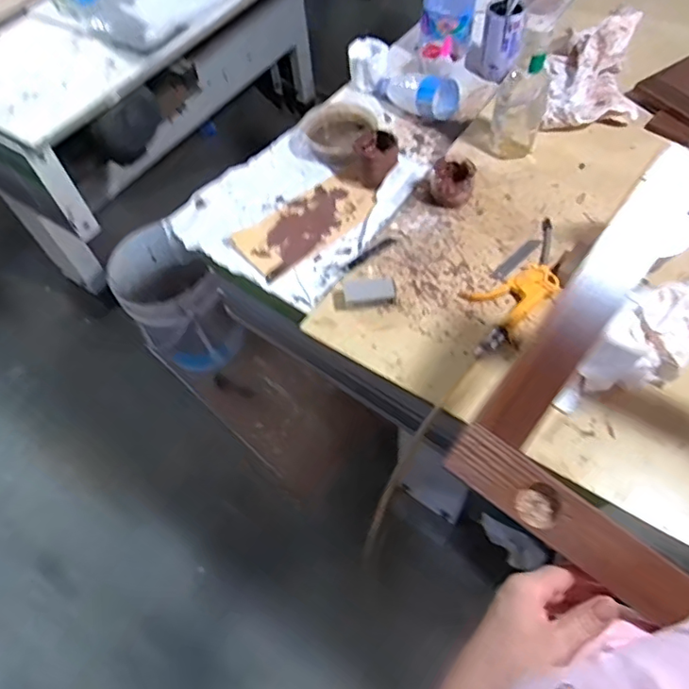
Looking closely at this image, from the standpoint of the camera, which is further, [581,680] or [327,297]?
[327,297]

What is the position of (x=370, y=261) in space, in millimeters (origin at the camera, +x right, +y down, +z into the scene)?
(38, -121, 801)

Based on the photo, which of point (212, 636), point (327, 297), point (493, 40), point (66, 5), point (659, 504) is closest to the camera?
point (659, 504)

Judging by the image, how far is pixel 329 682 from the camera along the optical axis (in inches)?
51.22

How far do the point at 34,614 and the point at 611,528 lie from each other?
1552 mm

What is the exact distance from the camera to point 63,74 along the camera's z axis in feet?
3.707

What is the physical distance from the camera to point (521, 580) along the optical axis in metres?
0.428

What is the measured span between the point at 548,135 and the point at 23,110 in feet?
3.223

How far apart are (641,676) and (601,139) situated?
0.869 metres

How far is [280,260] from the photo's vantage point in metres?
0.828

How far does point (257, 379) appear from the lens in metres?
1.744

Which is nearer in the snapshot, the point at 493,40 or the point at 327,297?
the point at 327,297

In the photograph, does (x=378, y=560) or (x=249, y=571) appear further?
(x=249, y=571)

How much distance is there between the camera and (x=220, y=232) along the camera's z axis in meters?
0.855

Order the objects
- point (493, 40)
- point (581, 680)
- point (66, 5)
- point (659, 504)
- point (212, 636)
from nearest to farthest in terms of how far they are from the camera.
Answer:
point (581, 680) → point (659, 504) → point (493, 40) → point (66, 5) → point (212, 636)

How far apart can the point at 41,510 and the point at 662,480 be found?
5.392 ft

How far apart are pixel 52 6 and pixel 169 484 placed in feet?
3.984

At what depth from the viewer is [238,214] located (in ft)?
2.875

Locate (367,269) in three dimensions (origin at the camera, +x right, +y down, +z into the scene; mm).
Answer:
(33, -109, 793)

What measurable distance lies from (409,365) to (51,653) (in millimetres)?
1306

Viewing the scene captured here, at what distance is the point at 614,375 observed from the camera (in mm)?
645

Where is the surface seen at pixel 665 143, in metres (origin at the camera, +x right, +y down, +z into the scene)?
(0.535, -0.334, 0.911)

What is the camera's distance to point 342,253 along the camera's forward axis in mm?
829
